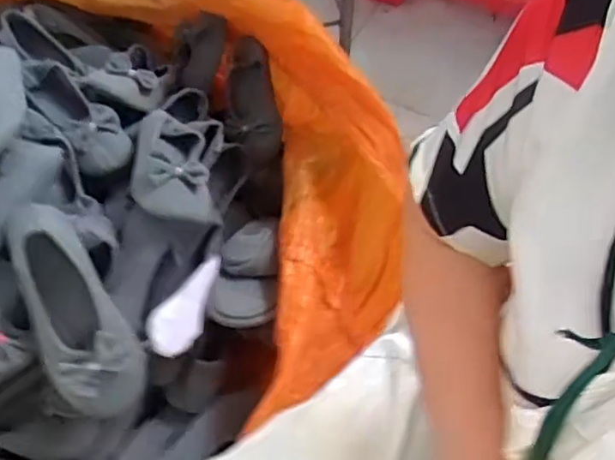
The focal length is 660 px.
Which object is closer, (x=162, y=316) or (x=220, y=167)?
(x=162, y=316)

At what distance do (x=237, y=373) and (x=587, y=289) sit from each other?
0.685m

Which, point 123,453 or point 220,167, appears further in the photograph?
point 220,167

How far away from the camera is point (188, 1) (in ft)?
3.557

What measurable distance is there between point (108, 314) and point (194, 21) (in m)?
0.614

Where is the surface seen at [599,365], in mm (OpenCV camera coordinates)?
(122, 56, 276)

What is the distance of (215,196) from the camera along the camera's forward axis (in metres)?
0.984

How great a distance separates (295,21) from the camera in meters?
0.946

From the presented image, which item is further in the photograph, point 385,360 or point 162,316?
point 162,316

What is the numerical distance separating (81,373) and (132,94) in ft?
1.445

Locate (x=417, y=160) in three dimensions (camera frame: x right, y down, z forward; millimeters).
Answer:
(70, -45, 423)

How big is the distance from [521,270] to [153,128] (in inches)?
27.94

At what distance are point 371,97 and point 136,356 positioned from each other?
0.483 metres

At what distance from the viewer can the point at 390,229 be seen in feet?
3.177

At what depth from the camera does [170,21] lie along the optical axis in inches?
47.17

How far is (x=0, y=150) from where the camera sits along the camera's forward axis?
30.09 inches

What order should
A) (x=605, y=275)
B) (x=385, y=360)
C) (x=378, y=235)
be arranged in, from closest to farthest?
(x=605, y=275) → (x=385, y=360) → (x=378, y=235)

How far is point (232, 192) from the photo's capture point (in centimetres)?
100.8

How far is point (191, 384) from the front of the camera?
87.4cm

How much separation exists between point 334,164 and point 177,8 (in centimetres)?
41.8

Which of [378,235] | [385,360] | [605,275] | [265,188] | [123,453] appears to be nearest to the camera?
[605,275]

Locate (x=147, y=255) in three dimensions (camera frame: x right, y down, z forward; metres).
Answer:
(-0.189, 0.030, 0.779)

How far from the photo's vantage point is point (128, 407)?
73.8 cm
